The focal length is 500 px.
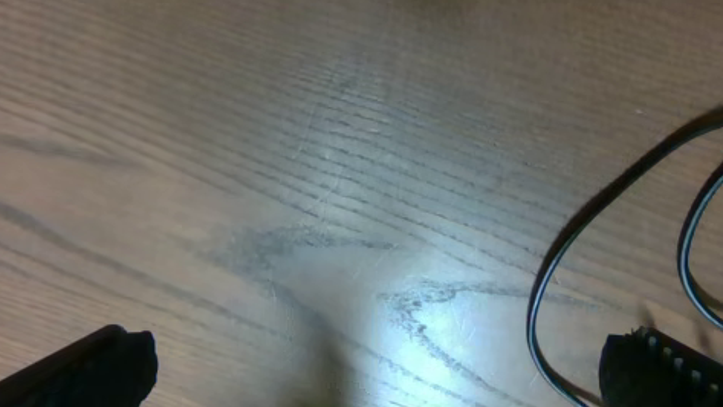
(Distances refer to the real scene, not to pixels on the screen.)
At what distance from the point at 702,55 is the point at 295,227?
20.6cm

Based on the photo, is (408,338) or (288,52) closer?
(288,52)

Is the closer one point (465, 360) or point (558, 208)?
point (558, 208)

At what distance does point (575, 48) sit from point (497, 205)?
0.08 m

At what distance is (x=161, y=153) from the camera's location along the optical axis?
0.872 feet

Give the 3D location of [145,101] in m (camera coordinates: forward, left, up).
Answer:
(0.257, 0.111, 0.052)

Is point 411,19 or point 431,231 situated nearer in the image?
point 411,19

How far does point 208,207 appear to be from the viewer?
272 millimetres

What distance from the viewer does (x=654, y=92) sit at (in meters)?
0.21

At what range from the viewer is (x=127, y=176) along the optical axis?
0.900 ft

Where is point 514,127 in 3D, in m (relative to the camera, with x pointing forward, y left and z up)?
(0.227, -0.071, 0.035)

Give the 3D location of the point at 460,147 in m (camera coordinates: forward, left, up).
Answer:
(0.235, -0.048, 0.027)

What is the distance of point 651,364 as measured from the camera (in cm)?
7.6

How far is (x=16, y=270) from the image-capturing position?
31.3 centimetres

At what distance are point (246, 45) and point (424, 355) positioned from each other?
0.19m

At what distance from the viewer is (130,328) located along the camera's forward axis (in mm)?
313

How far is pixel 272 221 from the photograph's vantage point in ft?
0.88

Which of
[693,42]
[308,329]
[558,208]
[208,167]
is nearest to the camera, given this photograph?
[693,42]

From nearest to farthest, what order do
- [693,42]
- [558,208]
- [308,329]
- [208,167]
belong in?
[693,42] < [558,208] < [208,167] < [308,329]

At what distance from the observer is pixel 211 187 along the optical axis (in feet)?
0.88

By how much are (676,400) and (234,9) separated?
0.23 meters

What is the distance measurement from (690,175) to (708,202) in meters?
0.02

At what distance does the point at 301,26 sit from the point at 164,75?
0.251ft
